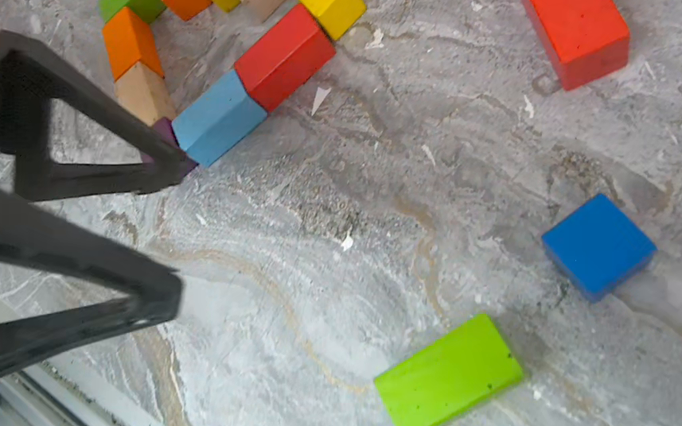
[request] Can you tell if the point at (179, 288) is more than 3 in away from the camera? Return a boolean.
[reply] True
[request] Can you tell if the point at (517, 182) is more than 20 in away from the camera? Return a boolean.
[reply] False
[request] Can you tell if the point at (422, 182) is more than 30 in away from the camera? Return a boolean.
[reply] False
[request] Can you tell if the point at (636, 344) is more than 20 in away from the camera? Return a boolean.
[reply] False
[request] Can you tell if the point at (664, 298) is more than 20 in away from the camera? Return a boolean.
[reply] False
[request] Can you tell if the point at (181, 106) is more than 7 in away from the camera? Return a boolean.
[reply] True
